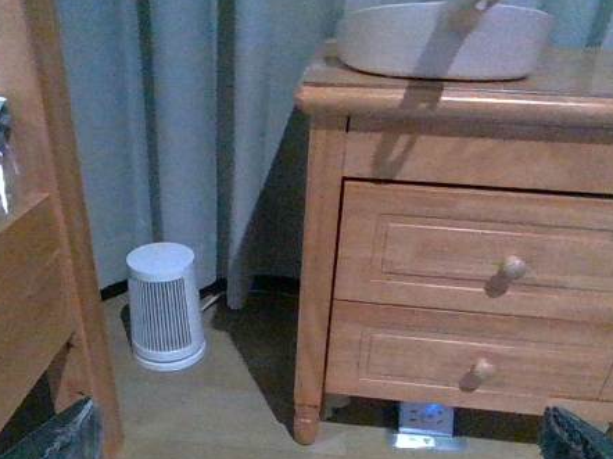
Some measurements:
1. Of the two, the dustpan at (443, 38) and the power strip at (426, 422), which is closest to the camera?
dustpan
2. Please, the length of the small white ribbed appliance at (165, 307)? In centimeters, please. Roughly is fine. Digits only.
22
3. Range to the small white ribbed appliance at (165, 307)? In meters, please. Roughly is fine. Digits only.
0.92
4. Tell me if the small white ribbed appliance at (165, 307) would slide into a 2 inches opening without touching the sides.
Nope.
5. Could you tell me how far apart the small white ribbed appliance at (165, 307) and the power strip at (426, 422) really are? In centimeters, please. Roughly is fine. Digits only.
45
